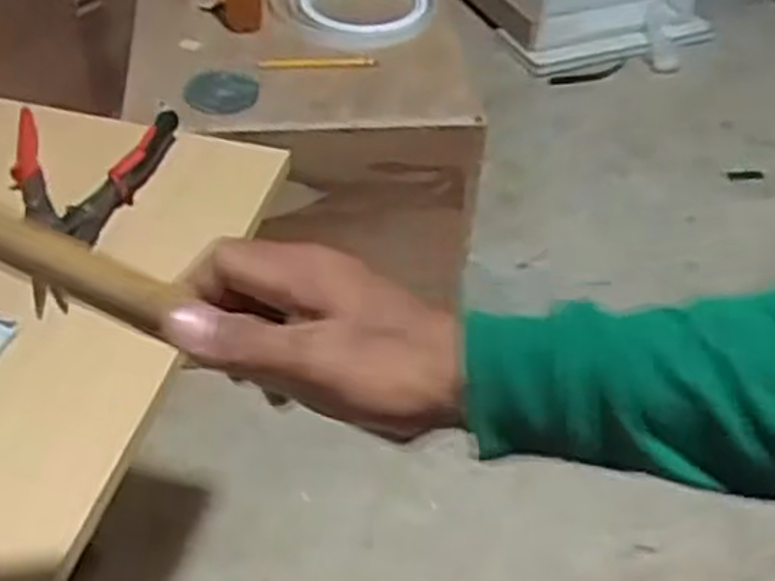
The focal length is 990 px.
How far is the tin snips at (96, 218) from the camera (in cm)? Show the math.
Edges: (36, 123), (36, 313)
Actual span ≈ 15.2 cm
Span in pixels = 313 - 123 = 190 px
Distance = focal length × actual span / span in pixels = 990 × 15.2 / 190 = 79.2 cm
